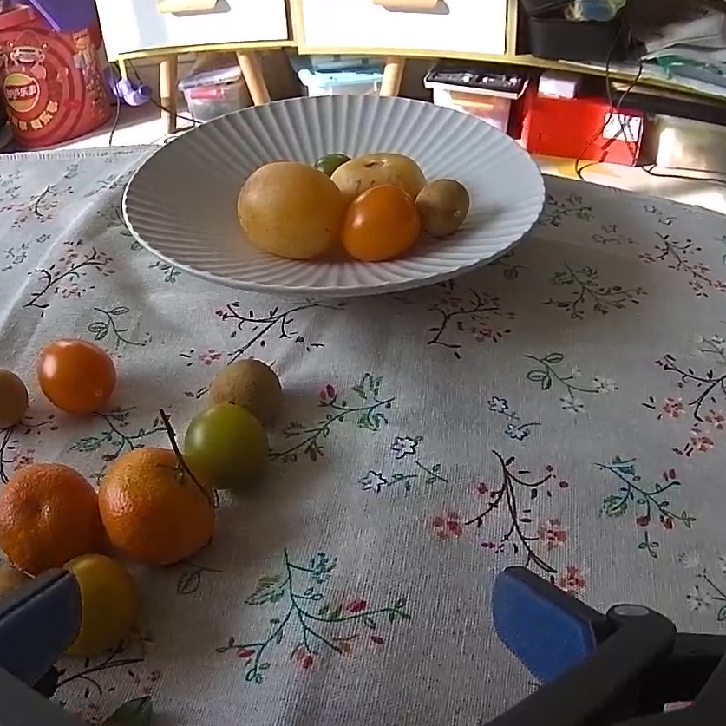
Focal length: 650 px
The green tomato @ (227,442) is the goal: which vertical direction on screen gets the white ribbed bowl @ (179,200) there?

down

if the fingers only open to 2 inches, is the green tomato @ (227,442) narrow enough for them? True or false?

true

is the green tomato @ (227,442) down or up from the orange tomato @ (381,224) in the photo? one word answer

down

Which way should someone move the white ribbed bowl @ (179,200) so it appears centred left-to-right in the photo, with the camera unchanged?

right

